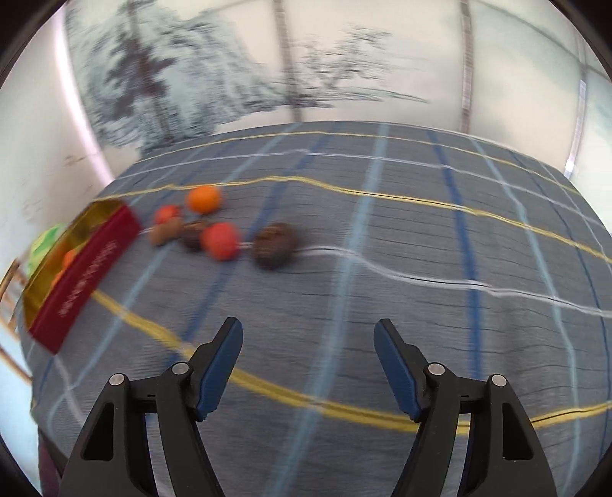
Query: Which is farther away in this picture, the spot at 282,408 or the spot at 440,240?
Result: spot at 440,240
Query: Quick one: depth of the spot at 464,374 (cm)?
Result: 11.2
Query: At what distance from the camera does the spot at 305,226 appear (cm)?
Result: 22.6
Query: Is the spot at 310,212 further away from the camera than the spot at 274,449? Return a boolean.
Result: true
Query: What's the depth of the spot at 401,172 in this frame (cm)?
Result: 28.4
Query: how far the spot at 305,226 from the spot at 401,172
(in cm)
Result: 16.5
